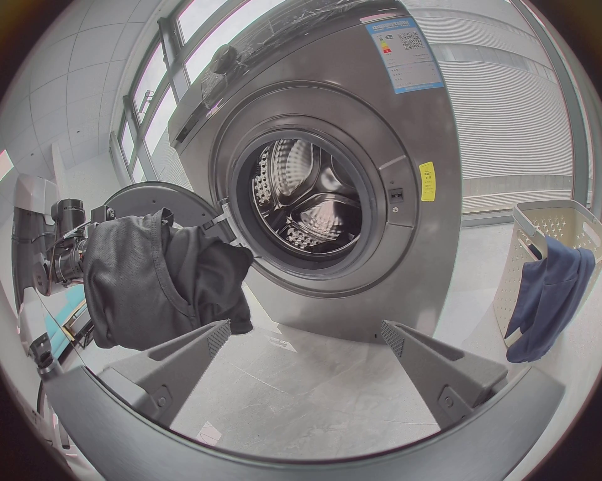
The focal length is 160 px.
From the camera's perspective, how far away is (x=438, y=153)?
15.5 centimetres

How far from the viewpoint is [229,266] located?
21.9 cm

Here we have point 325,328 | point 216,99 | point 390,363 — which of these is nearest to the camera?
point 216,99

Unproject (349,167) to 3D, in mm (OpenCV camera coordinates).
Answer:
(71, -108, 222)

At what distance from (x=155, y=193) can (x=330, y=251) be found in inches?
18.21

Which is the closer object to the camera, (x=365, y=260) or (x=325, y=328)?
(x=365, y=260)

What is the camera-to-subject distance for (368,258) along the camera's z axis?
29.9cm

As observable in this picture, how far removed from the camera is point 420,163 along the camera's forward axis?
0.567ft

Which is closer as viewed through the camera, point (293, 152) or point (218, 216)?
point (218, 216)

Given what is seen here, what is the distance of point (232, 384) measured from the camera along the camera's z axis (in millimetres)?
447

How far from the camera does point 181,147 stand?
342 millimetres

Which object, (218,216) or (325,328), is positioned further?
(325,328)

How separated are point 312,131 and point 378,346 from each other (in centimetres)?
59.1

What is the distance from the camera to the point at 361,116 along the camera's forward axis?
17.7 cm

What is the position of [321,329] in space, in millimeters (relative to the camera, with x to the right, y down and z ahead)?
(73, 315, 526)

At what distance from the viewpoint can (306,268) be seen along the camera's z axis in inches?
15.66

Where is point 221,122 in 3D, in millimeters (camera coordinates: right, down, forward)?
(-158, -234, 259)

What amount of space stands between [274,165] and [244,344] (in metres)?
0.744

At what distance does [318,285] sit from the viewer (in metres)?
0.410

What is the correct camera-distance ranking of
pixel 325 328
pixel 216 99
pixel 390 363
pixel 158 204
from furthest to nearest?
1. pixel 325 328
2. pixel 390 363
3. pixel 158 204
4. pixel 216 99

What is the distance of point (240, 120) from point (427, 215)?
1.170 ft

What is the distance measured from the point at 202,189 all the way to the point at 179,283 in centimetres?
32.1

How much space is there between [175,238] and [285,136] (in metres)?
0.221
